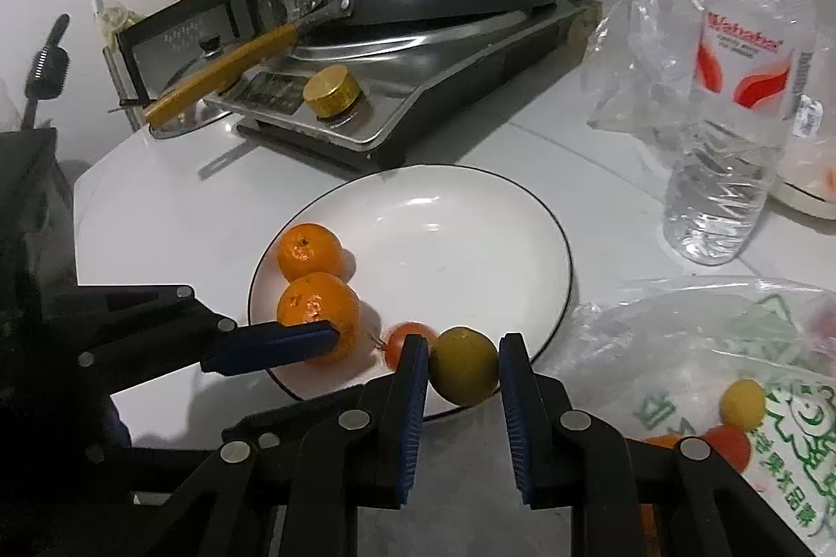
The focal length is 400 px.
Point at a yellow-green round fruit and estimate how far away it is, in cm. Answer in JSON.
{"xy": [462, 361], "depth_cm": 11.8}
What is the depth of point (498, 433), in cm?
16.4
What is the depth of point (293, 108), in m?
0.29
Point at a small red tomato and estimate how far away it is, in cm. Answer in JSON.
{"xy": [726, 439], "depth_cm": 12.5}
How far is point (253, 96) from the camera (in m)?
0.33
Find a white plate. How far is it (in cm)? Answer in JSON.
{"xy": [447, 245], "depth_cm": 24.9}
